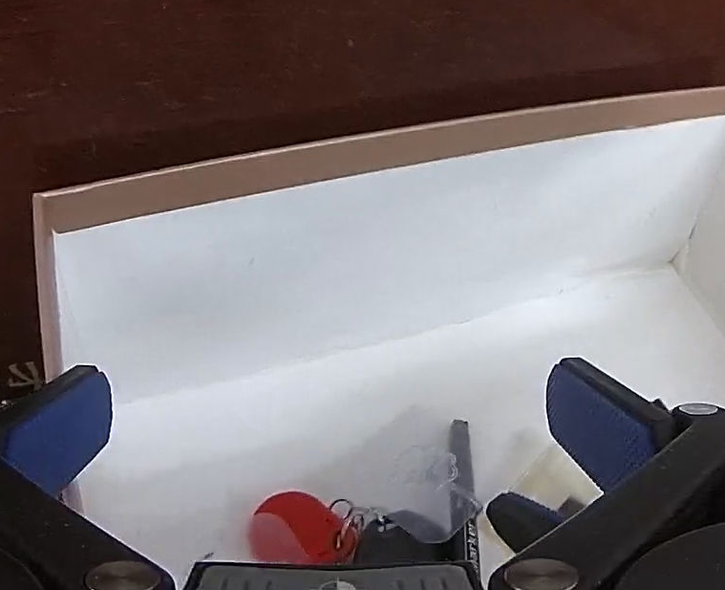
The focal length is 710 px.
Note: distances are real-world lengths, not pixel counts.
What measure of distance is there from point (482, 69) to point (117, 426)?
7.69 inches

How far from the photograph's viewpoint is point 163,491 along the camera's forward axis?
0.258m

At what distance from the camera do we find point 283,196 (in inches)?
8.77

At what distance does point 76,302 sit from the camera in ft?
0.724

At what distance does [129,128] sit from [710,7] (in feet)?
0.761

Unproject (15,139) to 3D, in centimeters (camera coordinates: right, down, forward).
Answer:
(-10.0, -4.3, 18.6)

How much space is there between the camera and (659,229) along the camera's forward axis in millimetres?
337

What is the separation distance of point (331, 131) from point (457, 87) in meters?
0.046

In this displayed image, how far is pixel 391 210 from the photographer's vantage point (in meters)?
0.250

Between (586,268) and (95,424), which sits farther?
(586,268)

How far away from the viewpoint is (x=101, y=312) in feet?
0.753

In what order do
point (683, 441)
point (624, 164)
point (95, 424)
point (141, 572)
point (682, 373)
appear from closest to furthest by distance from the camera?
point (141, 572) < point (683, 441) < point (95, 424) < point (624, 164) < point (682, 373)

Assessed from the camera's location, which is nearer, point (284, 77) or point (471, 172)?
point (284, 77)

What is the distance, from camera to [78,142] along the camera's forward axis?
0.195 m

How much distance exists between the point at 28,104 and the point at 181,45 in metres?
0.047

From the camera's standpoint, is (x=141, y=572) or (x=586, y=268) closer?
(x=141, y=572)

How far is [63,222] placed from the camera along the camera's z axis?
0.193 meters

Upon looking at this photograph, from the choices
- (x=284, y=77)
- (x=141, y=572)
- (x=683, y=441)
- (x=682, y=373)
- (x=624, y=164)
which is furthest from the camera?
(x=682, y=373)

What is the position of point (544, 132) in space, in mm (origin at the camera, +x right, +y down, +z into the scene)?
(67, -58, 252)

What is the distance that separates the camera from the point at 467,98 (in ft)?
0.788

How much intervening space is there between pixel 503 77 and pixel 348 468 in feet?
0.518

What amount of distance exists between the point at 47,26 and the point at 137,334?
116mm

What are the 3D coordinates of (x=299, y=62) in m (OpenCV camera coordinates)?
(-0.019, -0.069, 0.206)
